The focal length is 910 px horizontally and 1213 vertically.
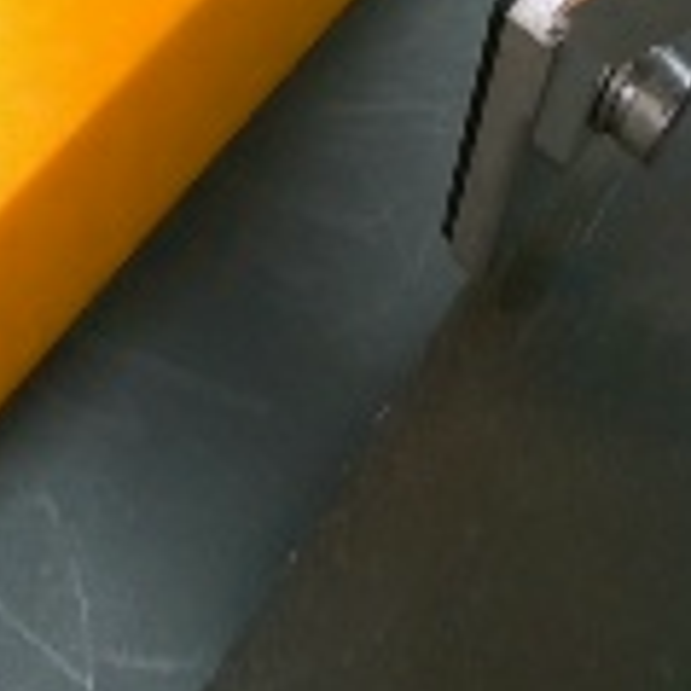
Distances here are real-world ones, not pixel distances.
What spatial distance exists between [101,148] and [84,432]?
3.5 cm

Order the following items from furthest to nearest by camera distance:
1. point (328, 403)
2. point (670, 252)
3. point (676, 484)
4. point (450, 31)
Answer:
point (450, 31) > point (328, 403) > point (670, 252) > point (676, 484)

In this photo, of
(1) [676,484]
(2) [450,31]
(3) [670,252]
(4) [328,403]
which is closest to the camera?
(1) [676,484]

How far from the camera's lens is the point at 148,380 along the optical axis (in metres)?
0.144

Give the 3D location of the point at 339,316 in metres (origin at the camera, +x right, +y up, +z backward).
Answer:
(-0.001, 0.004, -0.153)

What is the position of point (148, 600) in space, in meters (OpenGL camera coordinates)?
(-0.029, -0.028, -0.134)

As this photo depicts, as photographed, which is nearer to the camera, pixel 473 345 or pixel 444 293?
pixel 473 345

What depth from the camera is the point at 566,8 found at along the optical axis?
10.2 cm

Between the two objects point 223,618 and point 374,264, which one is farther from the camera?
point 374,264

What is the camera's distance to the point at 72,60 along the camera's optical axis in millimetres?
119

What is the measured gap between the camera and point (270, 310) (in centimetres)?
15.2

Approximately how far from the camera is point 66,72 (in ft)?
0.387

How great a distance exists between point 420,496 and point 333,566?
0.044 ft

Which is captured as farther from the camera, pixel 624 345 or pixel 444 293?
pixel 444 293

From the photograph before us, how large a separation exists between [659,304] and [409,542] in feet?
0.130

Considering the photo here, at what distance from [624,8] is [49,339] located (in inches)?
3.57

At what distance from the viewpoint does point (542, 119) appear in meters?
0.111

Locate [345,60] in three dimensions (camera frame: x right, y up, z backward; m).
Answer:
(0.000, 0.041, -0.171)

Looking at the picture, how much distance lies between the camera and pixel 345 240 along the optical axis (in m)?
0.158

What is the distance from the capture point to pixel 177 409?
0.144m

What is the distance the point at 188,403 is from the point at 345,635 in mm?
43

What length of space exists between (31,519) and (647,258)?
0.093 metres

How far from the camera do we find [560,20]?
4.05 inches
